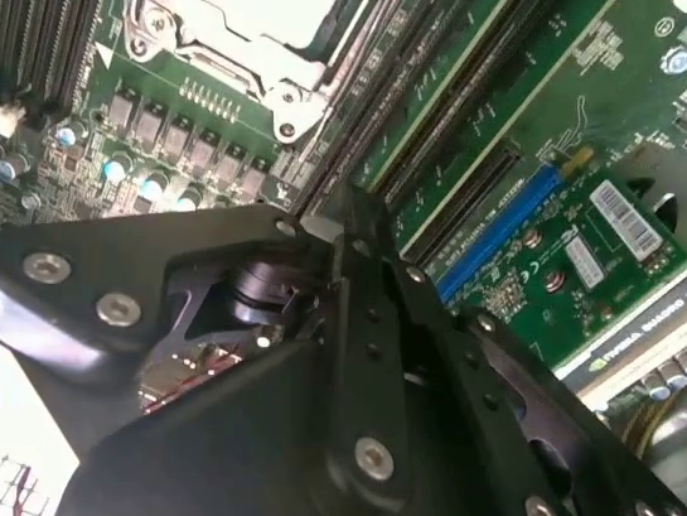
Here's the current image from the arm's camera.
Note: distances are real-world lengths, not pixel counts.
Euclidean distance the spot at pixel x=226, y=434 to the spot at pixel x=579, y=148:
6.1 inches
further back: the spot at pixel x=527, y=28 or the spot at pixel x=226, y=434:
The spot at pixel x=527, y=28
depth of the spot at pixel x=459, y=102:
6.4 inches
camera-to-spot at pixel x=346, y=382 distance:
3.0 inches
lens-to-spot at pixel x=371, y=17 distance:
5.9 inches
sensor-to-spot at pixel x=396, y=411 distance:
3.0 inches
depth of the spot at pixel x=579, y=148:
6.8 inches
